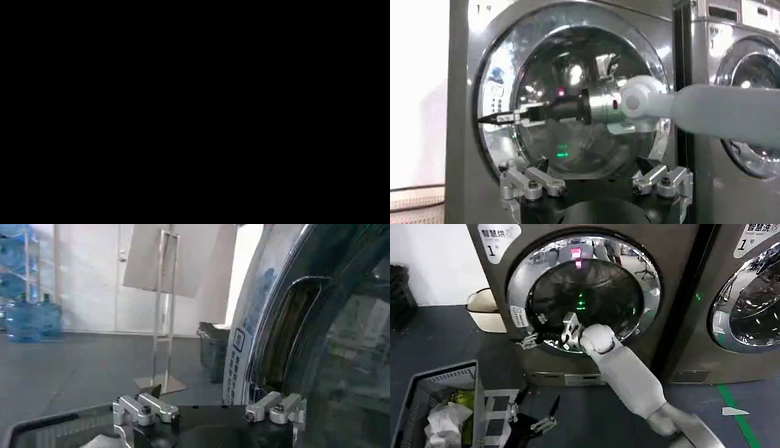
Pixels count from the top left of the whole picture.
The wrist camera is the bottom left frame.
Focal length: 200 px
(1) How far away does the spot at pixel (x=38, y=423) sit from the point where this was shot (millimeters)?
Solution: 539 millimeters
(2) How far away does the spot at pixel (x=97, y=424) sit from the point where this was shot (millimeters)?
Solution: 622 millimeters
